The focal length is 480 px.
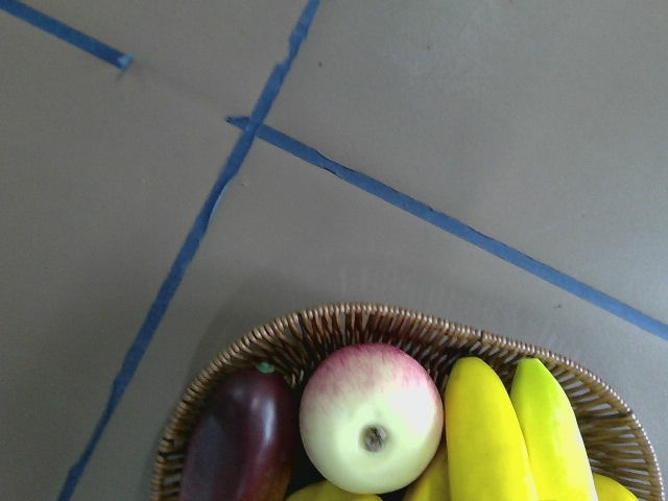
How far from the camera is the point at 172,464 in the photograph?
11.02 inches

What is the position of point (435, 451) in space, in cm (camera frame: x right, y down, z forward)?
(5.4, 10.8, 25.8)

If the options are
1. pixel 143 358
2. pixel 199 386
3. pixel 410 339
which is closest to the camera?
pixel 199 386

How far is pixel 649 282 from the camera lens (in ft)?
1.11

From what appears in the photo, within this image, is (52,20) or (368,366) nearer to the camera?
(368,366)

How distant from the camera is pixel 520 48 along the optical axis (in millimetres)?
328

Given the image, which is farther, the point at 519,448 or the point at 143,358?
the point at 143,358

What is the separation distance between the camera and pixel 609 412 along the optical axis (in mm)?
300

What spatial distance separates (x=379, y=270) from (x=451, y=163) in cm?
8.8

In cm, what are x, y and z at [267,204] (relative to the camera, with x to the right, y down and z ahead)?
(-4.5, -3.0, 32.0)

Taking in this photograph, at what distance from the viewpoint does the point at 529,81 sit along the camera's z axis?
32.9 centimetres

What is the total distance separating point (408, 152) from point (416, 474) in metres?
0.20

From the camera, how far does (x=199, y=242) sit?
31.8 cm

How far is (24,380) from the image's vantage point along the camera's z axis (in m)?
0.31

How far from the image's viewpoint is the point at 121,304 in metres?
0.32

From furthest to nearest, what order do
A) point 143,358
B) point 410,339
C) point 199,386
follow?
point 143,358
point 410,339
point 199,386

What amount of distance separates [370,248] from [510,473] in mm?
155

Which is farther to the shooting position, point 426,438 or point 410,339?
point 410,339

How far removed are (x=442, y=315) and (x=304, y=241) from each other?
0.11 metres

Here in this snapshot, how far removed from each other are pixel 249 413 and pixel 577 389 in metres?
0.20

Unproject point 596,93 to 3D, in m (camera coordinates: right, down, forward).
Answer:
(0.180, -0.107, 0.332)

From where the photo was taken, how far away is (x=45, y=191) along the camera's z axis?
31.2 centimetres

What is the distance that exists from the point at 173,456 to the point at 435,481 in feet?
0.49
